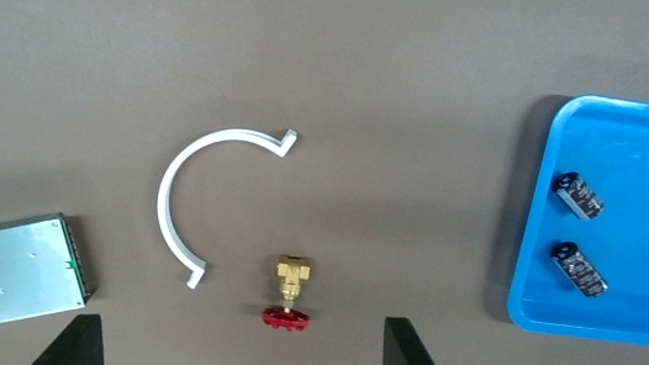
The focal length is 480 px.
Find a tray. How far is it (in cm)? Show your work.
Location: (607, 138)
Opposite edges: (584, 337), (612, 98)
Apparent size = √((612 − 584)² + (337 − 98)²) = 241 px
Real size ≈ 26.5 cm
Distance = focal length × real size ÷ apparent size = 480 × 26.5 ÷ 241 = 52.8 cm
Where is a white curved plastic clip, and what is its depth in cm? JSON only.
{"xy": [264, 141], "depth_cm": 48.3}
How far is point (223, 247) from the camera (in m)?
0.53
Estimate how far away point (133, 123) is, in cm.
50.1
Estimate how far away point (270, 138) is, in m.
0.50
